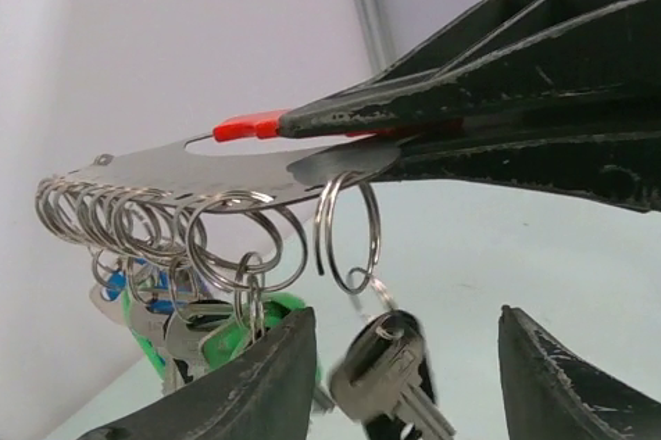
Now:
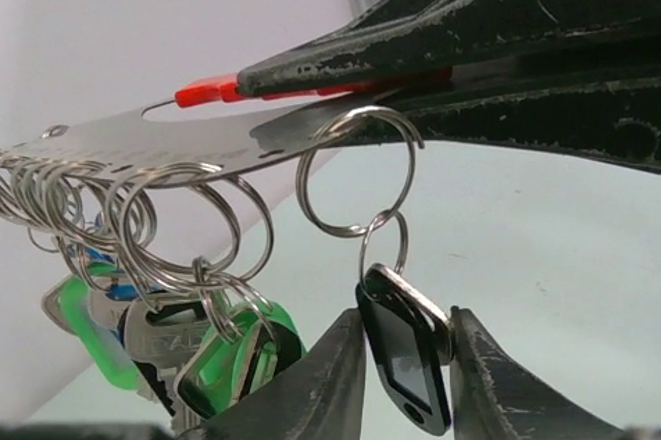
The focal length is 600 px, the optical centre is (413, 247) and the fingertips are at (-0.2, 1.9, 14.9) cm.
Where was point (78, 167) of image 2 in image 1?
[142, 193]
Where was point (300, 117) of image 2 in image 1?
[334, 157]
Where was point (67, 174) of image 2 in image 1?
[132, 199]
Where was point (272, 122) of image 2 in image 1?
[306, 160]
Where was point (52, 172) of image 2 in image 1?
[118, 197]
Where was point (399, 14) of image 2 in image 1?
[418, 69]
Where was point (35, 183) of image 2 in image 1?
[101, 207]
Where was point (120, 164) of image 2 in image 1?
[180, 192]
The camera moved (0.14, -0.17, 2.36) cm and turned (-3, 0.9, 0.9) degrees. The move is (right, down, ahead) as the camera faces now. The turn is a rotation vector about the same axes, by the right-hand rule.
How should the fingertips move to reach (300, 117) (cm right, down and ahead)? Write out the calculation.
In image 1: (334, 157)
Lens distortion: small
Without the rotation = (334, 157) rotated by (3, -0.9, -0.9) degrees = (322, 126)
Shift in x = 322 - 300 = 22 px
Pixels from centre = 322 - 413 = -91 px
Depth = (focal length * move right - pixels from centre * move ahead) / shift = (600 * 0.14 - (-91) * 2.36) / 22 = (84 - (-214.76)) / 22 = 298.76 / 22 = 13.6 cm
Right of the camera = (x - centre x) * depth / focal length = (300 - 413) * 13.6 / 600 = -2.6 cm
Down from the camera = (y - centre y) * depth / focal length = (117 - 247) * 13.6 / 600 = -2.9 cm
Offset = (right, down, depth) - fingertips = (-2.6, -2.9, 13.6) - (-0.2, 1.9, 14.9) = (-2.4, -4.8, -1.3) cm
Between the fingers? no
